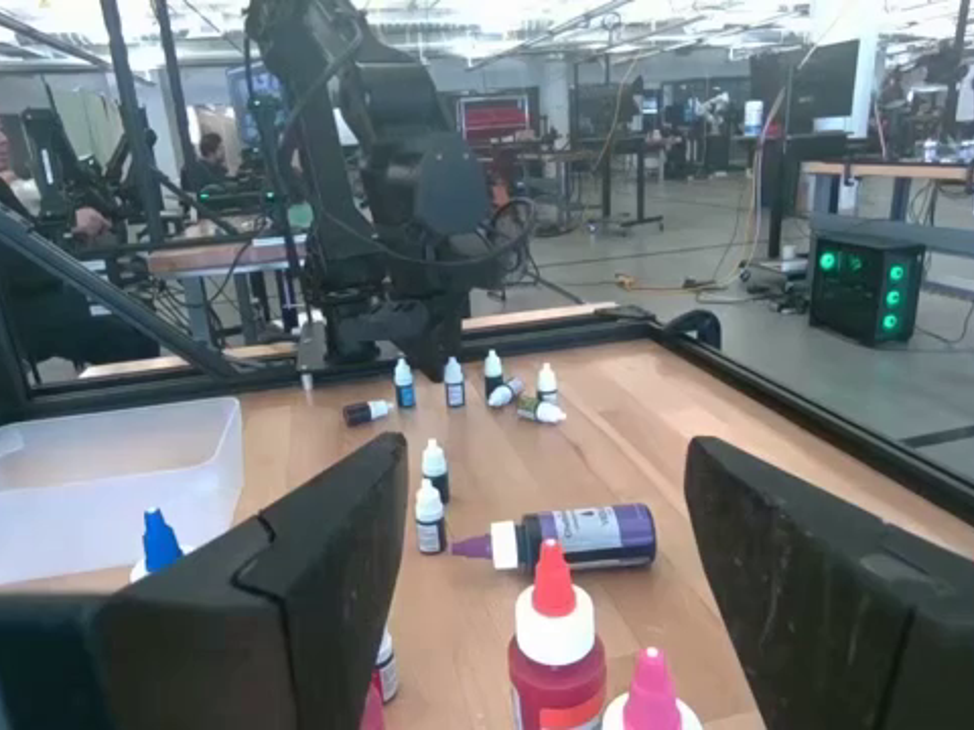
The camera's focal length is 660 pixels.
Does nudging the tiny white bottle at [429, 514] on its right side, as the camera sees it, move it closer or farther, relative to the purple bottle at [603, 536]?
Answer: Farther
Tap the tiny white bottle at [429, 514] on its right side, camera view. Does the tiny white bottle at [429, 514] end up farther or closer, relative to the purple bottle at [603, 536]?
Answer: Farther
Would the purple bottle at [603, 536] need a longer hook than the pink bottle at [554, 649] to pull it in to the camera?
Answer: Yes
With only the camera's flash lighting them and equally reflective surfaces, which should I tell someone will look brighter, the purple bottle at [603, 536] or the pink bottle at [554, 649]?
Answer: The pink bottle
